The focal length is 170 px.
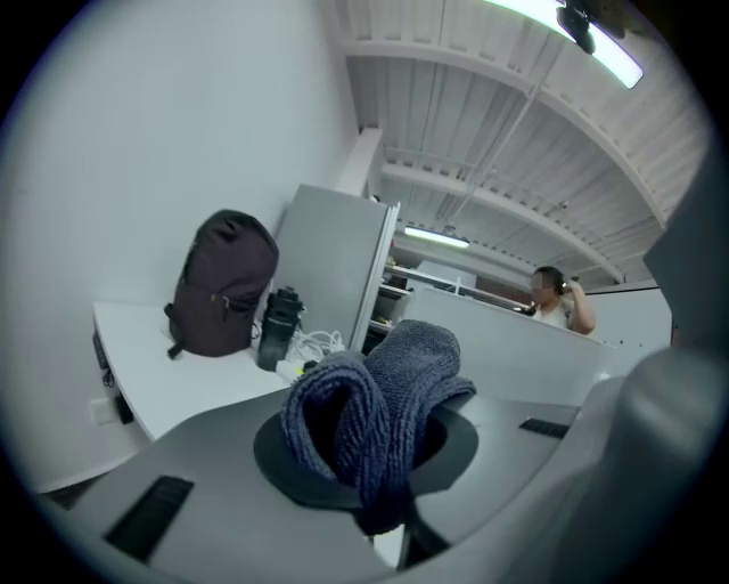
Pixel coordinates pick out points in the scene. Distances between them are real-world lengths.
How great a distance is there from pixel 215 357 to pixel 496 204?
299.7 cm

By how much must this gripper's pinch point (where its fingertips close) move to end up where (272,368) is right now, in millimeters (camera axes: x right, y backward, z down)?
(-217, -245, 133)

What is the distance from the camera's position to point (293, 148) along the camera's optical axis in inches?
30.24

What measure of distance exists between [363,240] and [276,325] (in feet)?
1.908

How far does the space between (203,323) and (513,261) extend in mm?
4936

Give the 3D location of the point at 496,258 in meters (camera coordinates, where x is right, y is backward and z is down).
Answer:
(3.060, -3.299, -0.716)

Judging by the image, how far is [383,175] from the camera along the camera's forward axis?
210.7cm

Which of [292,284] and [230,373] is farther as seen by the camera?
[292,284]

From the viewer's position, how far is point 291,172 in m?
0.834

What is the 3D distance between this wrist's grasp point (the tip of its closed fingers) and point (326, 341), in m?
0.700

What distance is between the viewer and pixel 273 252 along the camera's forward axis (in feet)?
1.617

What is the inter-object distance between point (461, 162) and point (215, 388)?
2.682 metres

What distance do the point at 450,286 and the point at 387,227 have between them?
3.167m

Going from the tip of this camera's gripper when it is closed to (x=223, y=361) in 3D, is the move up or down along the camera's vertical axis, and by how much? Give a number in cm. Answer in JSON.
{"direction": "down", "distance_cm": 11.2}

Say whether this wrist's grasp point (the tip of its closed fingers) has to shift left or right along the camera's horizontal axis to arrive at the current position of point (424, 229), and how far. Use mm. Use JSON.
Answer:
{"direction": "right", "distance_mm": 1072}

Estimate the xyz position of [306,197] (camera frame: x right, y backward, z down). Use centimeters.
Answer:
(-28.5, -80.5, -47.6)

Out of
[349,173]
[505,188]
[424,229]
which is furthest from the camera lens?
[424,229]

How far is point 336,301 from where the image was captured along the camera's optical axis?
77.9 centimetres

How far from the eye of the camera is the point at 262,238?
0.453m

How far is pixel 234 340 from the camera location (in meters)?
0.364

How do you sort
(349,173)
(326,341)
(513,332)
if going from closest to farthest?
(513,332), (326,341), (349,173)

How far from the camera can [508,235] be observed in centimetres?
261.3

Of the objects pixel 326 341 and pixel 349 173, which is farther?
pixel 349 173

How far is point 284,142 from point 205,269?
32.45 inches

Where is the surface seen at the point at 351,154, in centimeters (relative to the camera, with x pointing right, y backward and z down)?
(-10.9, -149.6, -139.3)

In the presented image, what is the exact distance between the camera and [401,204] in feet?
9.801

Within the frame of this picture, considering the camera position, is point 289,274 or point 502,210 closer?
point 289,274
